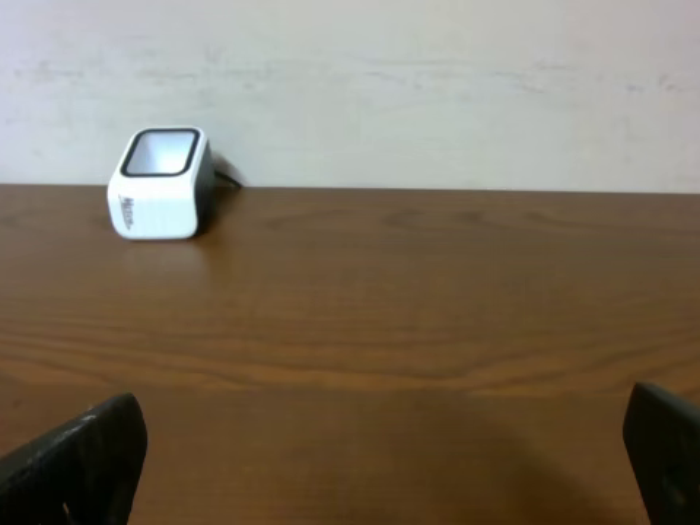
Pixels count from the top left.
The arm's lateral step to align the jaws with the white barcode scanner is twenty-one centimetres left.
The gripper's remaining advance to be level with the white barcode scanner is thirty-eight centimetres.
